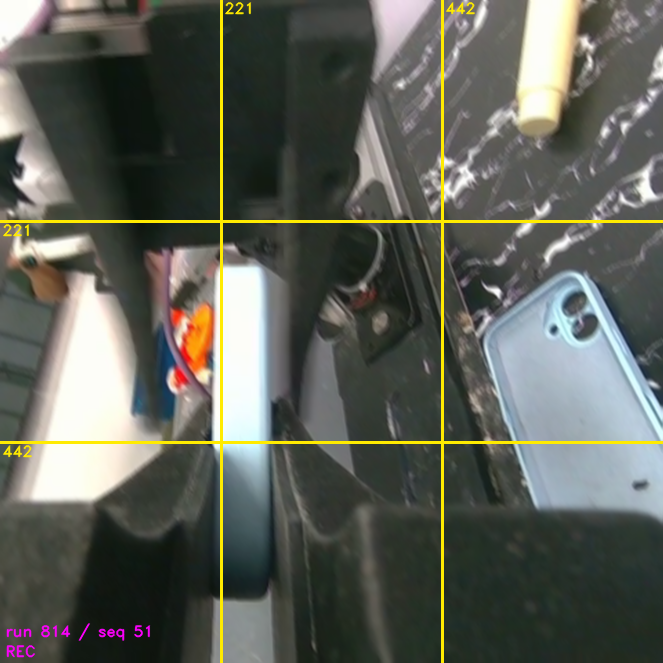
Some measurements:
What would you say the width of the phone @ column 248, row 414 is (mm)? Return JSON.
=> {"answer_mm": 12}
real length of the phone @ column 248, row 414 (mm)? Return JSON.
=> {"answer_mm": 66}
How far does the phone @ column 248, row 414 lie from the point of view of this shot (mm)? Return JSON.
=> {"answer_mm": 108}
